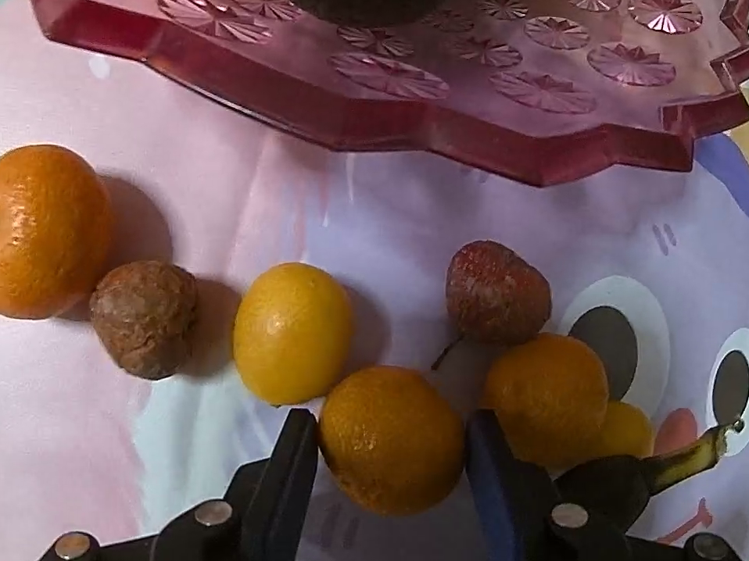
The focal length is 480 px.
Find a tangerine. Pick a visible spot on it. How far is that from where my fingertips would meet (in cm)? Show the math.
Where the fingertips would meet: pixel (383, 429), depth ≈ 13.1 cm
Tangerine: pixel (391, 438), depth ≈ 10.9 cm
Forward = object depth − fingertip depth = 10.9 − 13.1 = -2.2 cm
Right of the fingertips ≈ 0.2 cm
Down from the fingertips ≈ -0.4 cm
Straight-line distance = √(forward² + right² + down²) = √((-2.2)² + 0.2² + (-0.4)²) = 2.2 cm
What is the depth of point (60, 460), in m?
0.117
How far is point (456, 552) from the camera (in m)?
0.152
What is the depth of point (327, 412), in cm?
11.8
